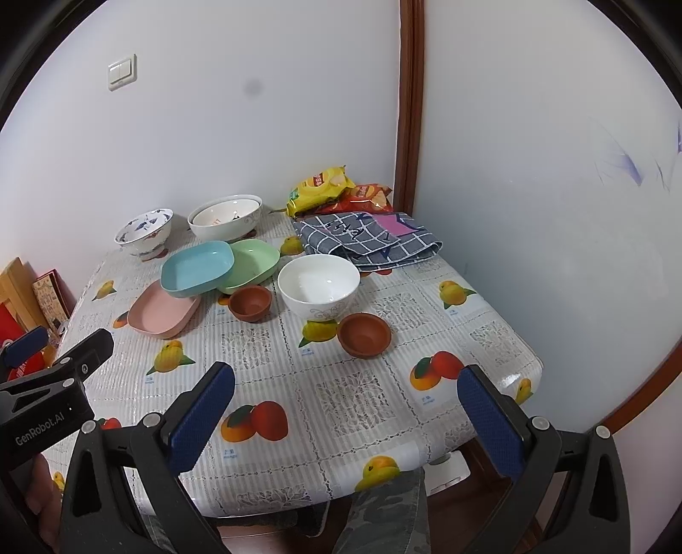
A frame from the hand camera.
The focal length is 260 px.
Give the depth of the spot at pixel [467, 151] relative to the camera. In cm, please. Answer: The camera is 52.8cm from the spot at pixel [467, 151].
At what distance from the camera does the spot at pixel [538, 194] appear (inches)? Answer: The depth is 15.2in.
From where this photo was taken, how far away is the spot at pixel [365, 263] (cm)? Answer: Maybe 48.9cm.
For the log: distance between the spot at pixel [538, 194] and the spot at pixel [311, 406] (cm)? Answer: approx 53.6cm
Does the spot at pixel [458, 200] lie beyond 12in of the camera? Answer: Yes
